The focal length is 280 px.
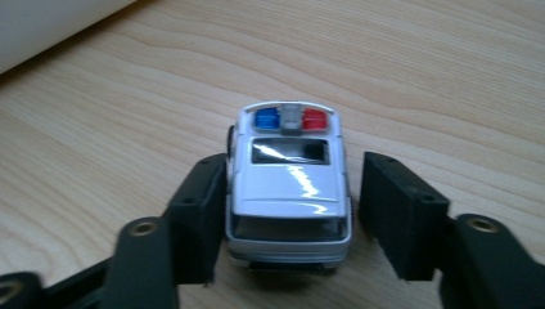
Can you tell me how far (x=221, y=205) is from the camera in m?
0.080

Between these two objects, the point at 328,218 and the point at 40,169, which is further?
the point at 40,169

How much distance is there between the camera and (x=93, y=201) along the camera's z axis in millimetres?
110

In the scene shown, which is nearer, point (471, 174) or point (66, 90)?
point (471, 174)

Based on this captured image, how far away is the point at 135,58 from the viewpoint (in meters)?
0.150

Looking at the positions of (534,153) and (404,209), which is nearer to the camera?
(404,209)

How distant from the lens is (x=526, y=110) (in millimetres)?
133

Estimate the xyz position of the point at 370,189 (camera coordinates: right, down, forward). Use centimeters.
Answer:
(3.0, 1.1, 8.6)

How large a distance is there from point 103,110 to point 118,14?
75mm

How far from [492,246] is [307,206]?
4.0 centimetres

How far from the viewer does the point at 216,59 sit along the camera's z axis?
15.0 centimetres

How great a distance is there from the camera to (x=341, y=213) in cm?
7.4

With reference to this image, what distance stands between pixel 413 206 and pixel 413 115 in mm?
81

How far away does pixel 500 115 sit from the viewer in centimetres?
13.1

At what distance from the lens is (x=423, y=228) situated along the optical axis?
6.5 centimetres

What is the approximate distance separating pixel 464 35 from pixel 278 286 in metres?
0.171

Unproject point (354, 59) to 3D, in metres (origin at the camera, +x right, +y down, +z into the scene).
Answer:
(0.044, -0.051, 0.150)

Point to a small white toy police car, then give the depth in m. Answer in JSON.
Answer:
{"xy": [289, 187], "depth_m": 0.077}
